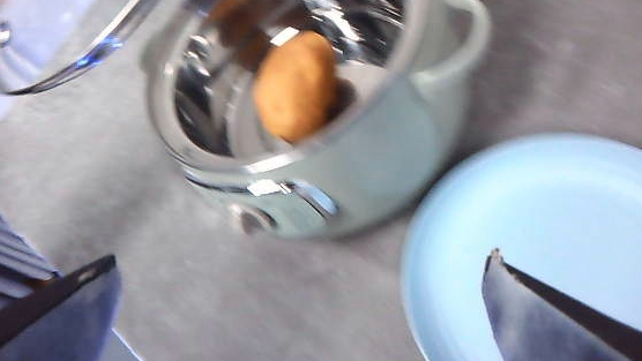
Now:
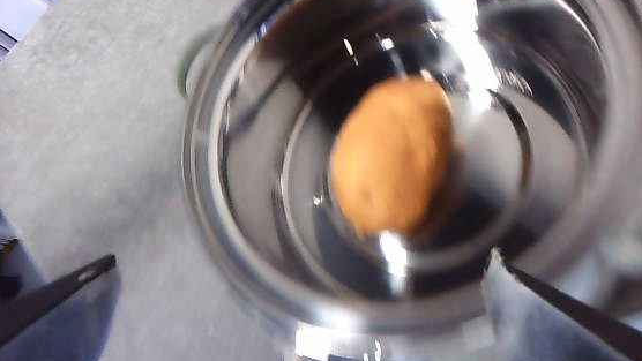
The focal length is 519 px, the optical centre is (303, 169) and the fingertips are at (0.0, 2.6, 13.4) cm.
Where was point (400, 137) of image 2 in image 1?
[295, 66]
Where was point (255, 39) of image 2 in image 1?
[197, 18]
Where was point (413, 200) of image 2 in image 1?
[311, 107]
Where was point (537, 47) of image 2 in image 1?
[381, 7]
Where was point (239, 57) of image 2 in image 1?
[185, 31]
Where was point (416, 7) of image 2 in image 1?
[304, 1]
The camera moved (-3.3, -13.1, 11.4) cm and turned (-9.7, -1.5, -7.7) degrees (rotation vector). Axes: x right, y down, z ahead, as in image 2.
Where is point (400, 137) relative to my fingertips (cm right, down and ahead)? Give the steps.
Match in image 1: (295, 66)
Lens distortion: small
Corrected for the turn = (295, 66) rotated by (9.7, 1.5, 7.7) degrees = (329, -28)
Shift in y = -28 − 137 = -165 px
Pixels from centre = -28 − 169 = -197 px
Depth = (focal length × move down − pixels from centre × move ahead) ÷ shift = (519 × (-13.1) − (-197) × 11.4) ÷ (-165) = (-6798.9 − (-2245.8)) ÷ (-165) = -4553.1 ÷ (-165) = 27.6 cm
Right of the camera = (x − centre x) × depth ÷ focal length = (400 − 303) × 27.6 ÷ 519 = 5.2 cm
Down from the camera = (y − centre y) × depth ÷ focal length = (137 − 169) × 27.6 ÷ 519 = -1.7 cm
Offset = (right, down, depth) − fingertips = (5.2, -1.7, 27.6) − (0.0, 2.6, 13.4) = (5.2, -4.3, 14.2) cm
Between the fingers? no
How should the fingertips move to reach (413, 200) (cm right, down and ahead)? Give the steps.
Match in image 1: (311, 107)
Lens distortion: small
Corrected for the turn = (311, 107) rotated by (9.7, 1.5, 7.7) degrees = (340, 18)
Shift in y = 18 − 200 = -182 px
Pixels from centre = 18 − 169 = -151 px
Depth = (focal length × move down − pixels from centre × move ahead) ÷ shift = (519 × (-13.1) − (-151) × 11.4) ÷ (-182) = (-6798.9 − (-1721.4)) ÷ (-182) = -5077.5 ÷ (-182) = 27.9 cm
Right of the camera = (x − centre x) × depth ÷ focal length = (413 − 303) × 27.9 ÷ 519 = 5.9 cm
Down from the camera = (y − centre y) × depth ÷ focal length = (200 − 169) × 27.9 ÷ 519 = 1.7 cm
Offset = (right, down, depth) − fingertips = (5.9, 1.7, 27.9) − (0.0, 2.6, 13.4) = (5.9, -0.9, 14.5) cm
Between the fingers? no
